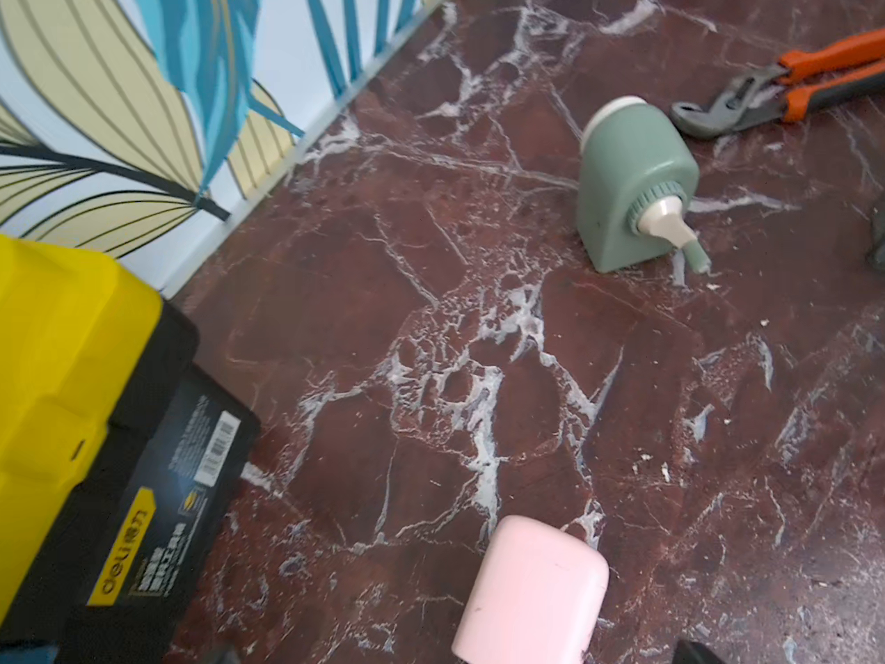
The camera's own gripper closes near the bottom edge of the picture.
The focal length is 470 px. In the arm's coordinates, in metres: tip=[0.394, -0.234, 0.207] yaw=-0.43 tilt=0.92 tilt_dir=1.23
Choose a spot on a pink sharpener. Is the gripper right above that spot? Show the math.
Pink sharpener: pixel (533, 619)
Going straight down, the gripper lands at: (491, 645)
Offset right in the image ≈ 0.018 m
Offset up in the image ≈ 0.008 m
Image right, in the arm's axes = (cos(yaw), sin(yaw)) = (cos(-0.43), sin(-0.43)) = (0.909, -0.417)
Image up, in the arm's axes = (-sin(yaw), cos(yaw)) = (0.417, 0.909)
Move = offset right * image right + offset up * image up = 0.018 * (0.909, -0.417) + 0.008 * (0.417, 0.909) = (0.020, 0.000) m
New position = tip + move = (0.394, -0.234) + (0.020, 0.000) = (0.414, -0.234) m
Distance to move = sqrt(0.020^2 + 0.000^2) = 0.02000 m
Lined up (within 0.02 m)? 0.02000 >= 0.02, so no
